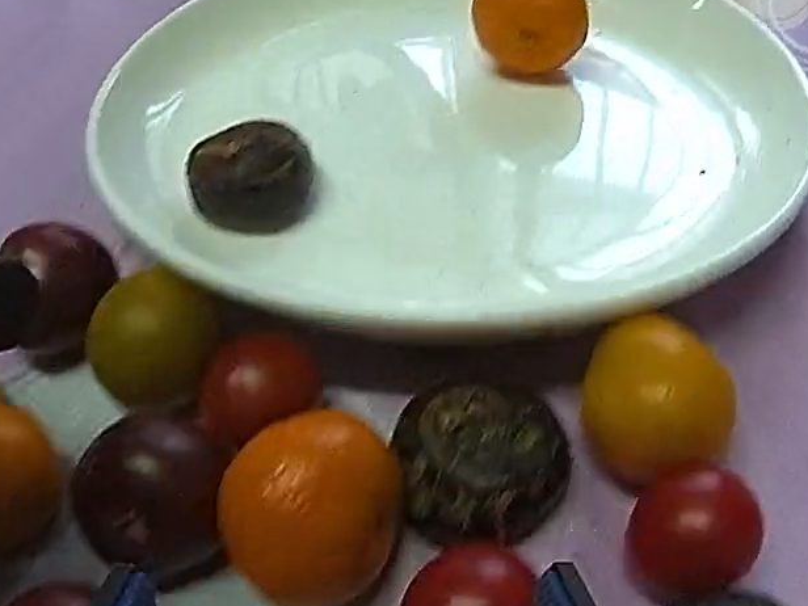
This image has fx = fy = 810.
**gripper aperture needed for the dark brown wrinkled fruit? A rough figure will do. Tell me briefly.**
Just about 0.04 metres.

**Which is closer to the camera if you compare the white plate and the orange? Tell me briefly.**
The nearer one is the white plate.

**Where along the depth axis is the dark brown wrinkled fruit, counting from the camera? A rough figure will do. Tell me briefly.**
I'd estimate 0.24 metres.

